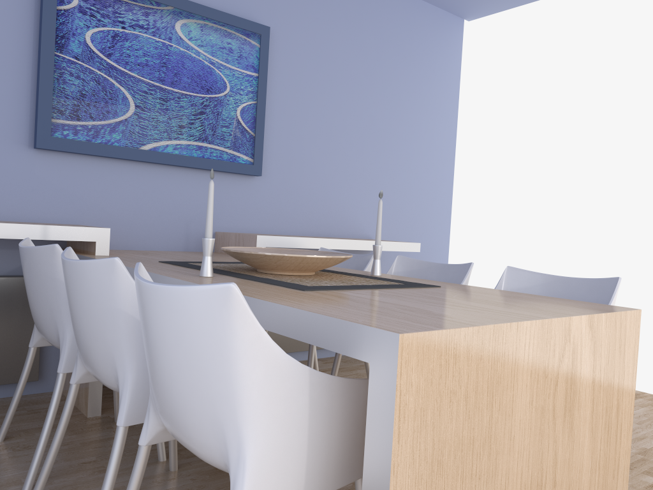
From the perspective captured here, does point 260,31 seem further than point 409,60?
No

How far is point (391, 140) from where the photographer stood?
4233 millimetres

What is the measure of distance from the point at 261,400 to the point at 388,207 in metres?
3.35

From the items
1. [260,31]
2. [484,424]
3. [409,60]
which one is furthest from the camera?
[409,60]

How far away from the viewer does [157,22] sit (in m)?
2.99

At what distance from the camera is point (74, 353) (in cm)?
189

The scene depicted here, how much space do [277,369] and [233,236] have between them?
7.31ft

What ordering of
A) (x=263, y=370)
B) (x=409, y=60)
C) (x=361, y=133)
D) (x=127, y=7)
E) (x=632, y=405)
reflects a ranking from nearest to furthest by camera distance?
(x=263, y=370) < (x=632, y=405) < (x=127, y=7) < (x=361, y=133) < (x=409, y=60)

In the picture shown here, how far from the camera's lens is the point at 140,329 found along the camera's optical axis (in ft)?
4.76

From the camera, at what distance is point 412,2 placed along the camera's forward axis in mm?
4284

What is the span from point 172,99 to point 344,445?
95.6 inches

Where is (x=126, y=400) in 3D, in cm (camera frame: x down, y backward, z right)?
(40, -144, -51)

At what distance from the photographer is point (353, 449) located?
1155mm

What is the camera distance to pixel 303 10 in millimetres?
3659

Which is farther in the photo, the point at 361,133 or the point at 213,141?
the point at 361,133

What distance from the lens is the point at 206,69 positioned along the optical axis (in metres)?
3.18

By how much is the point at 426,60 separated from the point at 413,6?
0.41 m

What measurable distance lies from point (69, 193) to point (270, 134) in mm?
1262

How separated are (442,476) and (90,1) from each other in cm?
272

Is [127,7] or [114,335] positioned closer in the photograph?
[114,335]

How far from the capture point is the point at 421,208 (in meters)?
4.48

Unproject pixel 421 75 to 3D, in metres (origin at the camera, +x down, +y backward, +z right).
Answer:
(-1.32, -4.39, 0.74)

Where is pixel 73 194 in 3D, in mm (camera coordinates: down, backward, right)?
(-251, -2840, -1270)
